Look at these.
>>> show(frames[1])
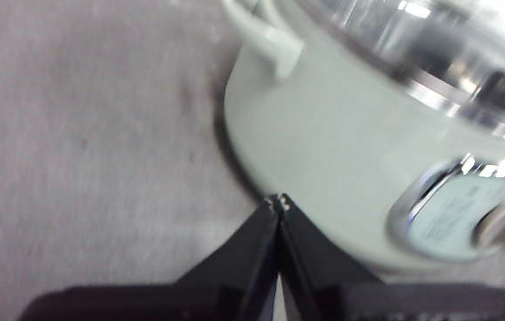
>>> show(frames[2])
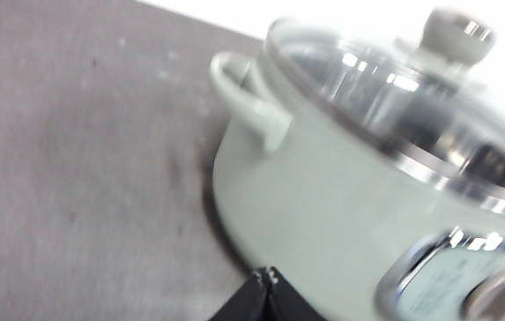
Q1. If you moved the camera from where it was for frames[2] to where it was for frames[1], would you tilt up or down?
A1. Down

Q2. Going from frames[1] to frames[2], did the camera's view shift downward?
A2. No

